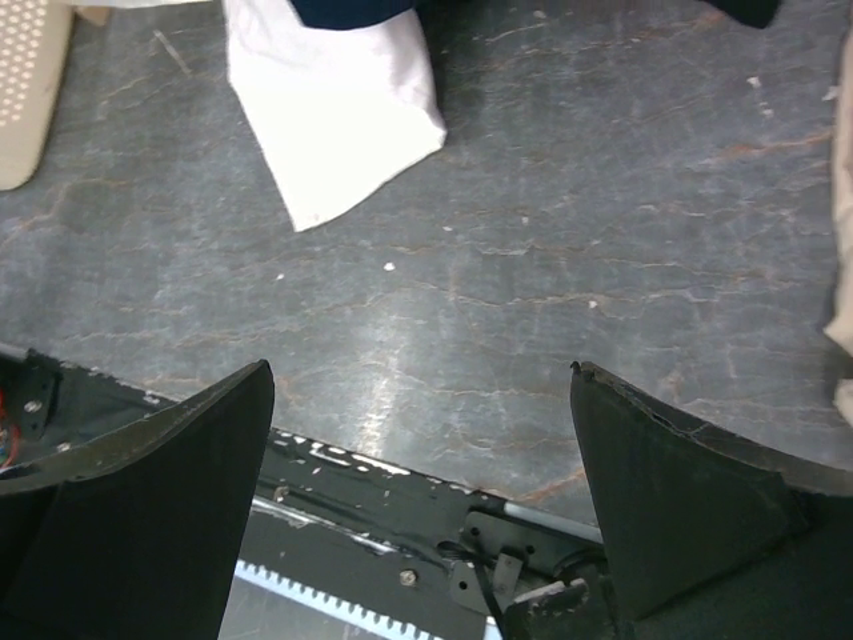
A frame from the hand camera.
| sideways alignment to the beige garment near [840, 330] | right 10.1 in |
| the white cloth near [339, 103] left-right relation to gripper | left |
| TCP to the white cloth near [339, 103] along tool axis | 12.5 in |
| measured depth of the beige garment near [840, 330] | 12.4 in |
